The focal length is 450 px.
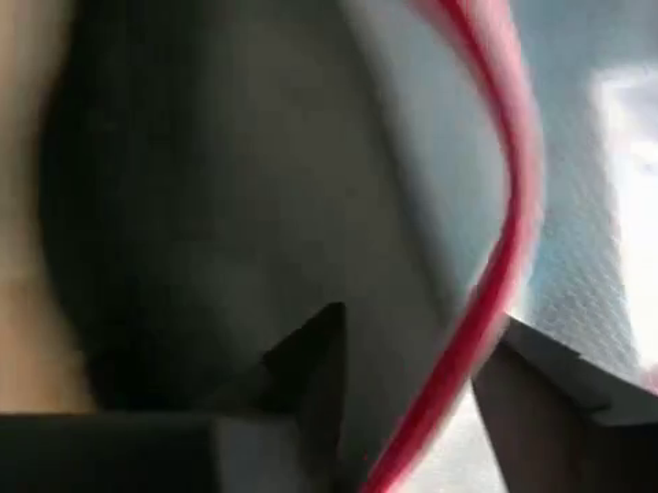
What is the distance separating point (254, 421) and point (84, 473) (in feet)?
0.047

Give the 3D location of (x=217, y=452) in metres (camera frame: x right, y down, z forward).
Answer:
(-0.009, 0.016, 0.035)

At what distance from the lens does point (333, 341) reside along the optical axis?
0.082m

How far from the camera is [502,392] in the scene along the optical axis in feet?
0.262

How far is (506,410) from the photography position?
7.8 cm

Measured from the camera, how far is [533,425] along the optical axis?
0.225ft

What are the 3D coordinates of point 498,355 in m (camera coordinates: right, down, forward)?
(0.032, 0.021, 0.081)

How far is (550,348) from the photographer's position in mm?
75

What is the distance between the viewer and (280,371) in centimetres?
7.0

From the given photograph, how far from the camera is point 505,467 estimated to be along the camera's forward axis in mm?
80

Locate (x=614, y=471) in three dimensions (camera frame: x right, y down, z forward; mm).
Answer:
(34, 27, 49)

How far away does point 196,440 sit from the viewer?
35 mm

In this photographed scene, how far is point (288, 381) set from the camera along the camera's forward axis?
2.63 inches
